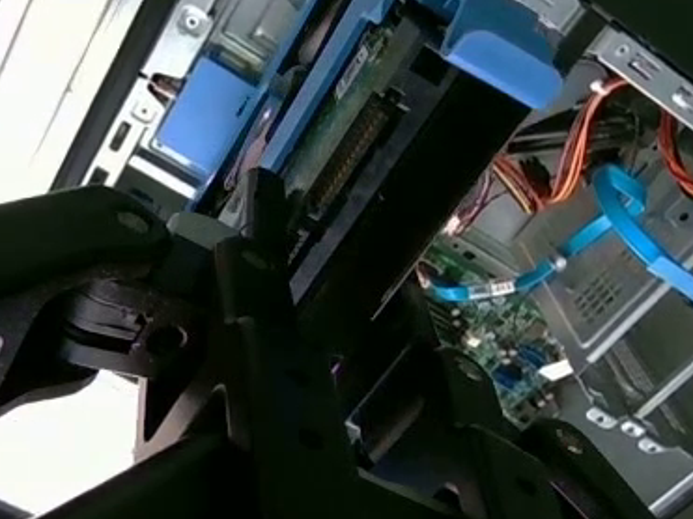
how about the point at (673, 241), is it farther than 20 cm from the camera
yep

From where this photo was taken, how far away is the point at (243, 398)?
8.5 cm

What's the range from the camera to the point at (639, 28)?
27.1 cm

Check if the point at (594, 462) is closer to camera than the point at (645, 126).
yep

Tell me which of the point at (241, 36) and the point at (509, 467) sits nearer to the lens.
the point at (509, 467)

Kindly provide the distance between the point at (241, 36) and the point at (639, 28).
13.9 cm

